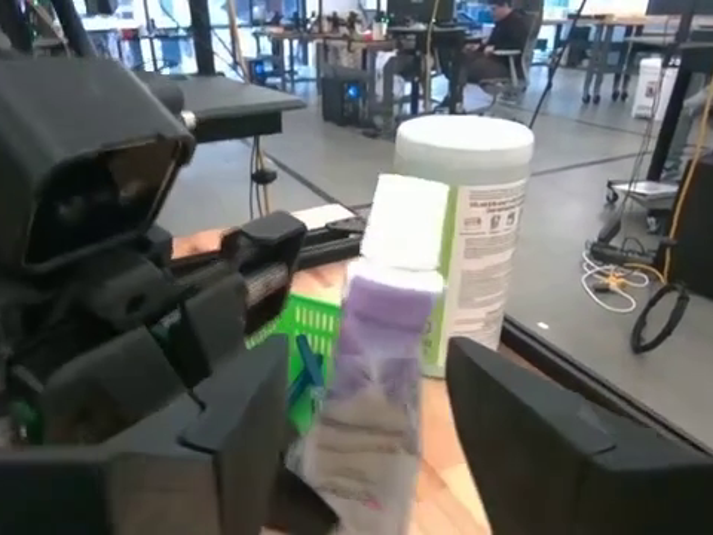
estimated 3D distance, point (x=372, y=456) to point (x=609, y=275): 2474 millimeters
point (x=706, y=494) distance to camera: 43 millimeters
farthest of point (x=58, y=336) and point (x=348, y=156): point (x=348, y=156)
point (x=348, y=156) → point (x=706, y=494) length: 4066 millimeters
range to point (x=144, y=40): 4054 millimeters
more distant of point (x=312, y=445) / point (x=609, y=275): point (x=609, y=275)
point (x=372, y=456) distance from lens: 121 millimeters
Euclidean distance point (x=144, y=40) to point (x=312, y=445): 4767 millimeters
